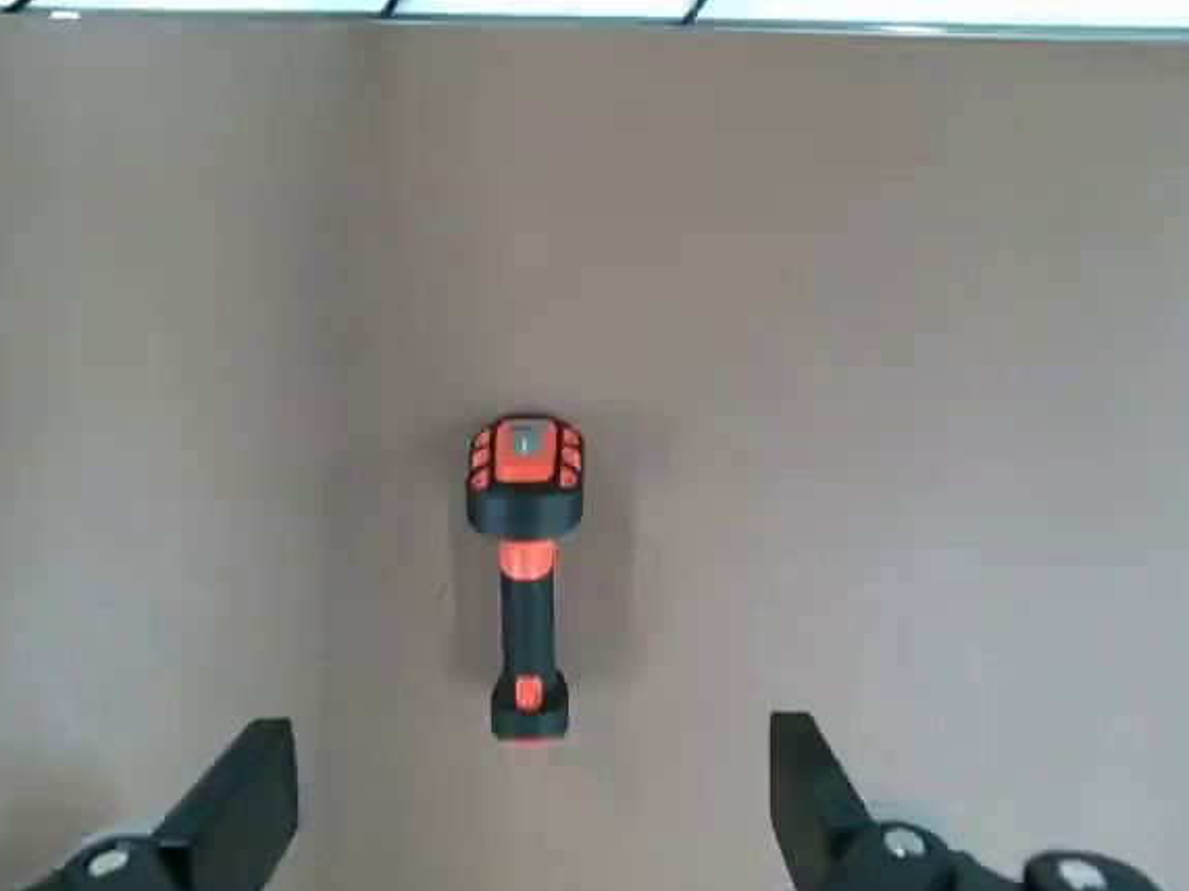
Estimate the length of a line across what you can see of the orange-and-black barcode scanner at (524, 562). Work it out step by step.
Actual size: about 19.4 cm
Opposite edges: (524, 415), (524, 737)
Size in pixels = 737 - 415 = 322 px
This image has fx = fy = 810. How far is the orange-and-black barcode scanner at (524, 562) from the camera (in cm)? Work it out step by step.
Distance from the camera = focal length * actual size / size in pixels = 810 * 19.4 / 322 = 48.8 cm
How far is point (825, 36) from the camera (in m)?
0.526
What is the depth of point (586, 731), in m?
0.543
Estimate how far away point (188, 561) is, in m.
0.530
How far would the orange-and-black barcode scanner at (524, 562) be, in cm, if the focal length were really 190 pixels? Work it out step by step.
Distance from the camera = focal length * actual size / size in pixels = 190 * 19.4 / 322 = 11.4 cm
